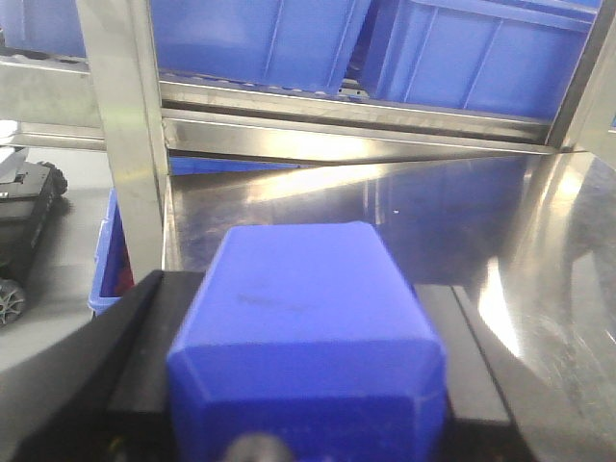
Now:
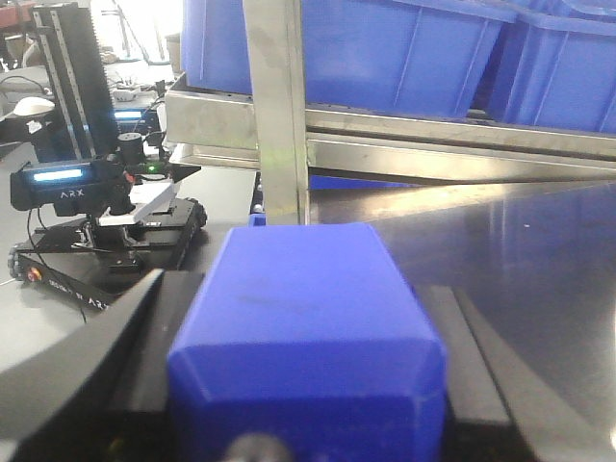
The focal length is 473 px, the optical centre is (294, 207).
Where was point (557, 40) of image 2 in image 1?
[427, 15]
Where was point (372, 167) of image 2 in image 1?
[240, 149]
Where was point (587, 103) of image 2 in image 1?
[453, 80]
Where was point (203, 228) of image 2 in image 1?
[63, 196]
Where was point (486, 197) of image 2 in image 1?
[359, 180]
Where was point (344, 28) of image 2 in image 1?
out of view
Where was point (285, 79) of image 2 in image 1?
[129, 47]
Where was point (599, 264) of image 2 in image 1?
[461, 252]
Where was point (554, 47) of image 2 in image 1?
[424, 22]
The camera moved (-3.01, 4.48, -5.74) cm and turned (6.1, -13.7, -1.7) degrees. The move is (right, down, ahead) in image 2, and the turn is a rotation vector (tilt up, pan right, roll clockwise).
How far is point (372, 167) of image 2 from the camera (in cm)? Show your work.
Match in image 1: (240, 149)
Lens distortion: small
With the camera's turn undone = (240, 149) rotated by (-6.1, 13.7, 1.7) degrees = (355, 200)
Shift in y = 200 − 167 = 33 px
Pixels from centre = 200 − 207 = -7 px
Depth = (focal length × move down − pixels from centre × move ahead) ÷ shift = (473 × 4.48 − (-7) × (-5.74)) ÷ 33 = (2119.04 − 40.18) ÷ 33 = 2078.86 ÷ 33 = 63.0 cm
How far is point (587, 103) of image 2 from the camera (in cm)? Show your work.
Match in image 1: (453, 80)
Lens distortion: small
With the camera's turn undone = (453, 80) rotated by (-6.1, 13.7, 1.7) degrees = (591, 128)
Shift in y = 128 − 103 = 25 px
Pixels from centre = 128 − 207 = -79 px
Depth = (focal length × move down − pixels from centre × move ahead) ÷ shift = (473 × 4.48 − (-79) × (-5.74)) ÷ 25 = (2119.04 − 453.46) ÷ 25 = 1665.58 ÷ 25 = 66.6 cm
